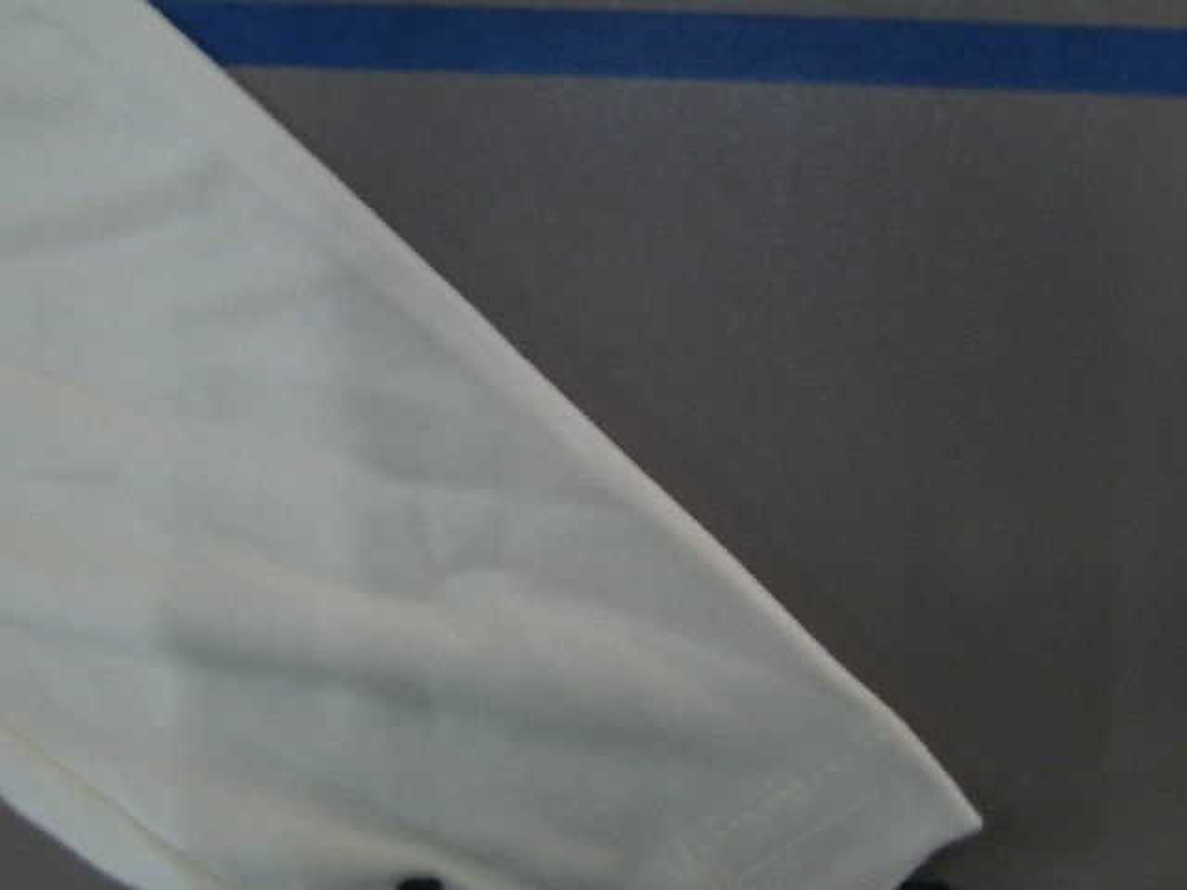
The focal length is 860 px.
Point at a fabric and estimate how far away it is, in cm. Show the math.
Position in the image: (357, 622)
Endpoints: (74, 846), (531, 369)
Size in the image = sqrt((531 - 74)^2 + (846 - 369)^2) = 661 px
True size ≈ 11.1 cm
Distance from the camera = focal length * true size / size in the image = 860 * 11.1 / 661 = 14.4 cm
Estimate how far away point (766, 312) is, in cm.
13.5
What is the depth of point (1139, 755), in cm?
13.7
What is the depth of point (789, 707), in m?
0.138
